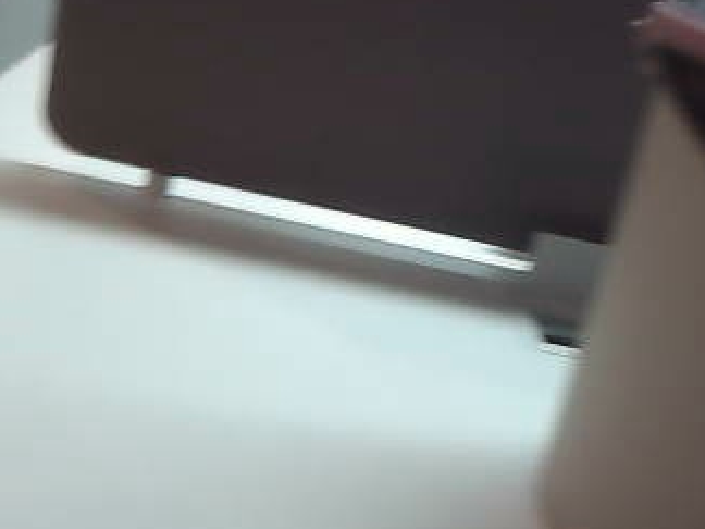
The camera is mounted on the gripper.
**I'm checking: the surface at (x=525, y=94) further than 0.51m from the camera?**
Yes

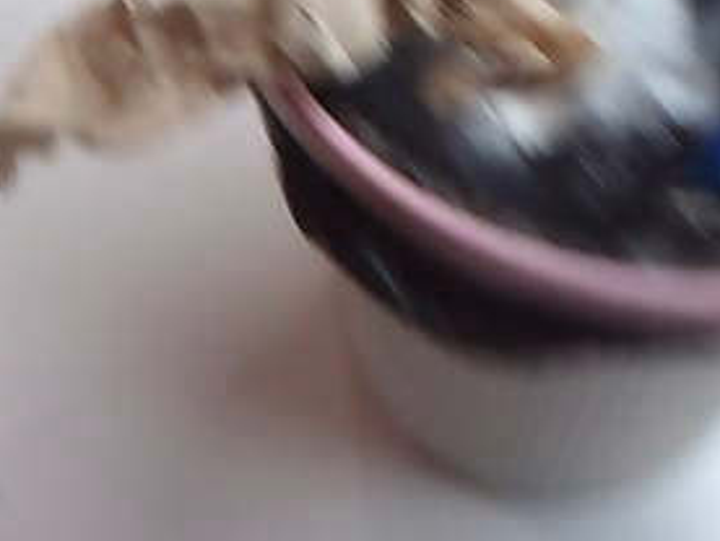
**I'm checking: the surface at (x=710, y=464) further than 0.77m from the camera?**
No

